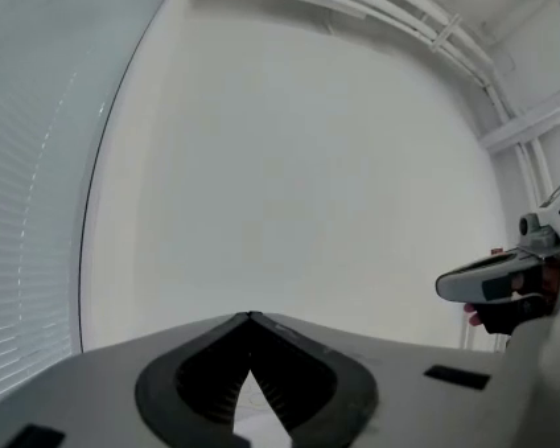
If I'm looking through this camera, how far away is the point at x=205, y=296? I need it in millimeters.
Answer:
652mm.
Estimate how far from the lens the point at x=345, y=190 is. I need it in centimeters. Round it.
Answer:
86cm.
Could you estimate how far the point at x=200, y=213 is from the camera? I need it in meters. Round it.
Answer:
0.69m.
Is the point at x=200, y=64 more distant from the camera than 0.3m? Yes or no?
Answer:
Yes.
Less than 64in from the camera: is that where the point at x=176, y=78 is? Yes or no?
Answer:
Yes.
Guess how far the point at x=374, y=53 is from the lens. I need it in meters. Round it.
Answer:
1.19m.
